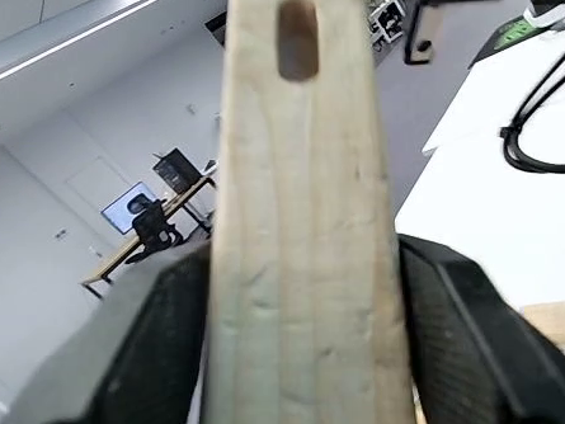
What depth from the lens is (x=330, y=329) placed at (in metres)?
0.07

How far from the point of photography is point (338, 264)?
7.8 cm

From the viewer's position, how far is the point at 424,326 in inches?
2.74

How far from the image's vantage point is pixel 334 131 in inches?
3.40

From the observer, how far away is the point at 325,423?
0.07 meters

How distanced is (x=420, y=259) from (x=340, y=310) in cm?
1.8

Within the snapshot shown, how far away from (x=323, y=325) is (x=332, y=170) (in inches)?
1.29

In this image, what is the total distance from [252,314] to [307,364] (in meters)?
0.01

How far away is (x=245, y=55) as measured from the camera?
0.307 ft

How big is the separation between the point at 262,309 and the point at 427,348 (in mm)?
31

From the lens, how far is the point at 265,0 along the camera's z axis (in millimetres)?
99

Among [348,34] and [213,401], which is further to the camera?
[348,34]

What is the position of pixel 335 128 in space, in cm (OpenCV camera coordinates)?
(1.2, -1.8, 8.6)

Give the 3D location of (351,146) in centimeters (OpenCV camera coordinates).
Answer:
(1.5, -1.4, 8.5)

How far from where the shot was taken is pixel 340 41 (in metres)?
0.10

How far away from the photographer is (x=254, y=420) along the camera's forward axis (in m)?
0.07

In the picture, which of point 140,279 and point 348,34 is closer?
point 140,279

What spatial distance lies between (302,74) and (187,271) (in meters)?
0.05

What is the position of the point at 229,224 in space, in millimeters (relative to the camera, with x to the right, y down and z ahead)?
(-11, 3, 80)

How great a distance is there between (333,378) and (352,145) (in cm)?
4.8
